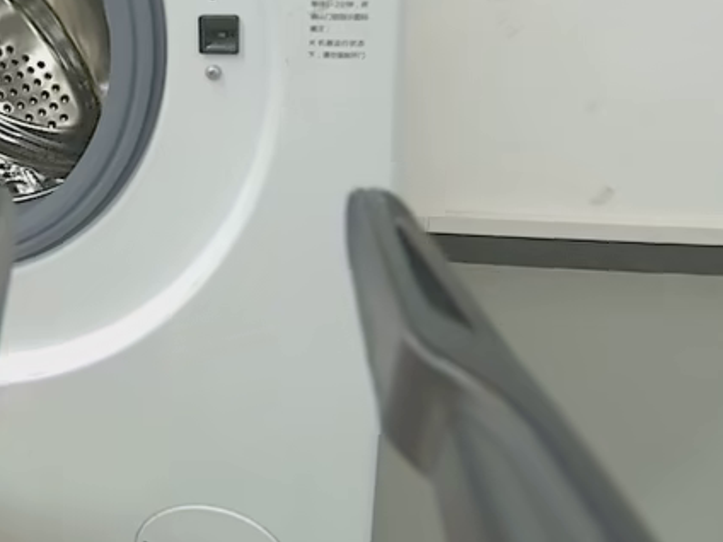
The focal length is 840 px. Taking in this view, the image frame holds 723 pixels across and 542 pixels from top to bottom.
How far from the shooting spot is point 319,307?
1.694ft

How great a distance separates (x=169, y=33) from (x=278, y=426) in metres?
0.267

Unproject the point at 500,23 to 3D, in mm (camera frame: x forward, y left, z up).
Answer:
(1038, -162, 298)

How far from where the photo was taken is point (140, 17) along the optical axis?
1.445 ft

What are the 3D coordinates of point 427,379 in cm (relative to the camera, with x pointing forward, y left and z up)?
(8.7, -0.6, -1.0)

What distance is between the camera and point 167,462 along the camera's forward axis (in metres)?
0.589

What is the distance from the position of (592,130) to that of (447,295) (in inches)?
41.68

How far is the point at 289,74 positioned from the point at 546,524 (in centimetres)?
38.8

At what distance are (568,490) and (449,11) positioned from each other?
1014 mm

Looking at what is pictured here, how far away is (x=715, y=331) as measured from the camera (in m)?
1.092

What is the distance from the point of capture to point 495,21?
40.78 inches

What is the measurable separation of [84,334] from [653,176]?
0.809 metres

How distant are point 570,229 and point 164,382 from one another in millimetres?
737

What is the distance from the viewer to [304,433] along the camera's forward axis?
1.875 ft

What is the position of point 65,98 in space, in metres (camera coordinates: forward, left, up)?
(0.847, 0.313, 0.183)

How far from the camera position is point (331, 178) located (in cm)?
47.0

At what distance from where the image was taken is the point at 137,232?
0.512 metres

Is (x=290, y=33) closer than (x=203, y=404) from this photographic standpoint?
Yes

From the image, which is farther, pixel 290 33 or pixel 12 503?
pixel 12 503

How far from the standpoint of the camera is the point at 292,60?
17.09 inches
